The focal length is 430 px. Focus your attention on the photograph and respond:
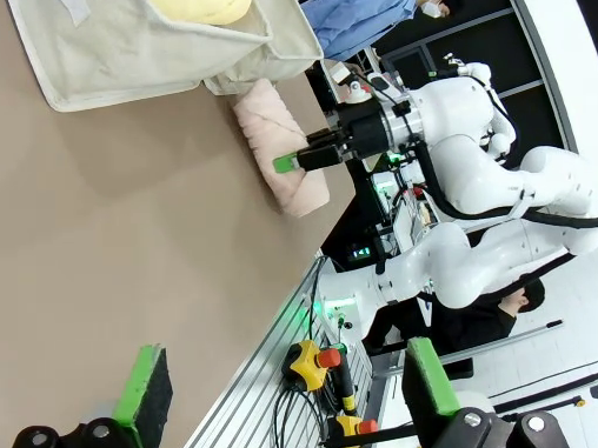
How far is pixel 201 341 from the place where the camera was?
16.50 inches

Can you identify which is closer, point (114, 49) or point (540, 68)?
point (114, 49)

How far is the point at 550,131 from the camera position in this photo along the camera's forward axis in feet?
12.40

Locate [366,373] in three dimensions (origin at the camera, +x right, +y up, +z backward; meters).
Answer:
(0.202, -0.439, -1.197)

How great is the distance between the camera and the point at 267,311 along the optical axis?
553 mm

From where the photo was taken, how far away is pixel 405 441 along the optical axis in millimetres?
1175

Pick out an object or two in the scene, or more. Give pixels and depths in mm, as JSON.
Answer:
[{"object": "pink towel", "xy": [279, 146], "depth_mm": 627}, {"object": "basket", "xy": [106, 45], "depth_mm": 300}]

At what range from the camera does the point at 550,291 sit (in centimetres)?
325.3

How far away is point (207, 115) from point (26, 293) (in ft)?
1.26

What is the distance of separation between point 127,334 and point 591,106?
4.40 meters

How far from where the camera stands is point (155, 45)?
1.051 feet

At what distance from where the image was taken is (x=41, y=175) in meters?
0.30

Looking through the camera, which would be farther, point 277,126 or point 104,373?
point 277,126

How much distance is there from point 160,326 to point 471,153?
48.2cm

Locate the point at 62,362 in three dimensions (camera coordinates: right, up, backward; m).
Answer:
(-0.172, -0.101, -0.268)

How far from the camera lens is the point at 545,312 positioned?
3.04 metres

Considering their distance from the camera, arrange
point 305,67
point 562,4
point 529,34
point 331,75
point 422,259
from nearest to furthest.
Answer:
point 305,67, point 422,259, point 331,75, point 562,4, point 529,34

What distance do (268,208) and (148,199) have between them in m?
0.26
